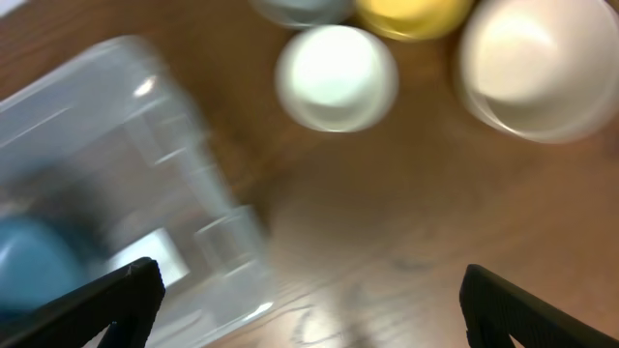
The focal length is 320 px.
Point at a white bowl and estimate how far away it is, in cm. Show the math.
Pixel: (336, 78)
Edge pixels: (276, 78), (397, 78)
Size in pixels = 397 - 276 = 121 px
Physical size: about 15.2 cm
Depth = focal length * physical size / size in pixels = 320 * 15.2 / 121 = 40.2 cm
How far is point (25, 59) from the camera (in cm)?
39.7
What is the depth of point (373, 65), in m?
0.383
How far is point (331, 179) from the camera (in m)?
0.402
